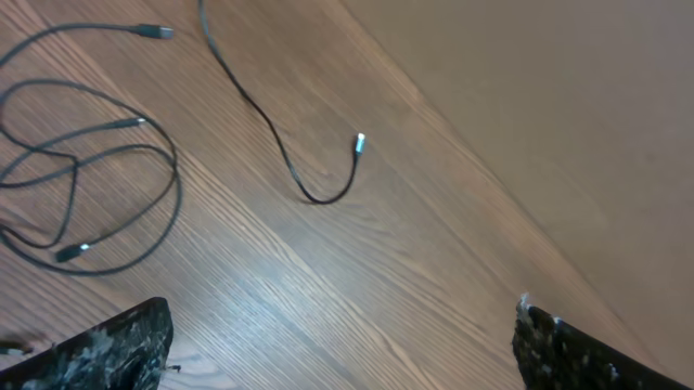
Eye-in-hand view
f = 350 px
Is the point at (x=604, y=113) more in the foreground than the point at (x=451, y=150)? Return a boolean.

True

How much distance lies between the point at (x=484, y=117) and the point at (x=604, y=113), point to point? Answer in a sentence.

As the crow flies, the point at (x=484, y=117) to the point at (x=604, y=113) is 6.8 inches.

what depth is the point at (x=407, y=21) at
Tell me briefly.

The depth at the point at (x=407, y=21) is 22.4 inches.

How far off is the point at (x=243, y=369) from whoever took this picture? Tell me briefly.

The point at (x=243, y=369) is at a depth of 16.2 inches.

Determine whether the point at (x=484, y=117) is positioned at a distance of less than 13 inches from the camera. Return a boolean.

False

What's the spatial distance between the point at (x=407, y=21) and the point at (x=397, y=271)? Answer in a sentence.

The estimated distance from the point at (x=397, y=271) to the point at (x=407, y=21) is 15.7 inches.

